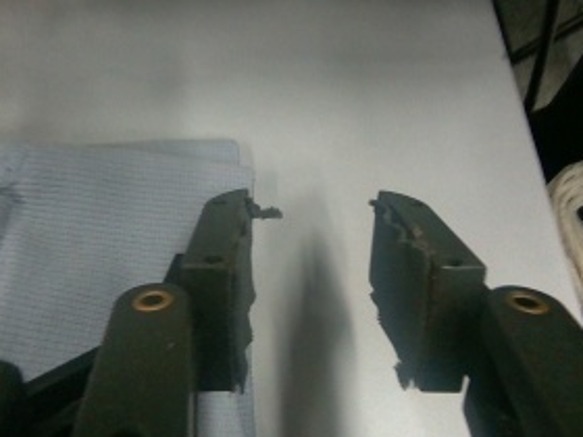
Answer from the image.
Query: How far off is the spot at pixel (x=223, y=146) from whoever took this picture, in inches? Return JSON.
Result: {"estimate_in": 5.4}
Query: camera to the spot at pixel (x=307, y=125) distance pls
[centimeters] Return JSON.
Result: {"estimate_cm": 14.3}
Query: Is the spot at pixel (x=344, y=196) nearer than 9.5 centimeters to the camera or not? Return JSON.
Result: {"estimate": false}
